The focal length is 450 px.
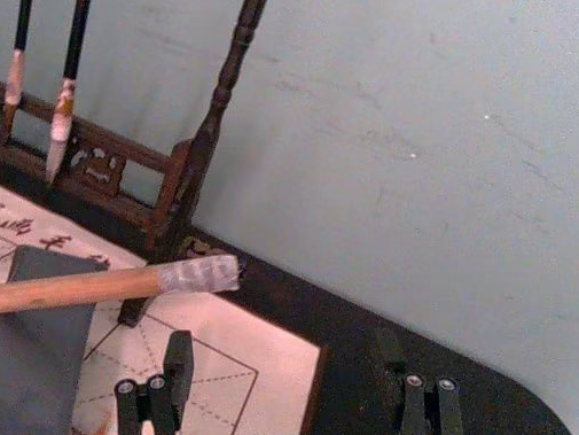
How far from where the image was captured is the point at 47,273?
0.230 meters

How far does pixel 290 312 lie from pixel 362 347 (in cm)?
6.7

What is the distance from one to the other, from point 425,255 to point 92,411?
29.9cm

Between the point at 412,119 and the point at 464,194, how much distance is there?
0.258ft

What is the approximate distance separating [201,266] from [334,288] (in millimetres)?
279

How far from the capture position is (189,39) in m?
0.387

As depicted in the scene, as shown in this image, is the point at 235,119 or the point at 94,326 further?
the point at 235,119

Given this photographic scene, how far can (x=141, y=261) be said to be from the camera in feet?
1.209

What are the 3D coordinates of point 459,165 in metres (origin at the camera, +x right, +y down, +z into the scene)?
(0.141, -0.043, 0.383)

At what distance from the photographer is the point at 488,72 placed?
352 mm

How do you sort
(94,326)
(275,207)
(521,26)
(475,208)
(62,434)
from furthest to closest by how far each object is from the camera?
(275,207) → (475,208) → (521,26) → (94,326) → (62,434)

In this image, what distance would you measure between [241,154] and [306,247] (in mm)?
109

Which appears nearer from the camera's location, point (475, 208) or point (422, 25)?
point (422, 25)

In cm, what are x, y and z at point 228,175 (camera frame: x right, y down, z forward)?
(-5.8, -4.0, 42.7)

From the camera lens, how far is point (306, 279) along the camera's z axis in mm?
452

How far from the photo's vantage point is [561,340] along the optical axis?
42.5 centimetres

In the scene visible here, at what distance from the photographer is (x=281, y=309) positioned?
0.390 metres

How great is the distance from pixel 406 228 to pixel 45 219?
12.30 inches

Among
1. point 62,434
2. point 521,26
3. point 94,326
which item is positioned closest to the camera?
point 62,434

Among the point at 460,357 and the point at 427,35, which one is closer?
the point at 427,35

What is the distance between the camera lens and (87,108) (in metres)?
0.432

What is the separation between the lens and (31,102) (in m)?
0.302

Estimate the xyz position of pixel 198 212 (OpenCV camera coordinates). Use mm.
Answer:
(-91, -5, 449)
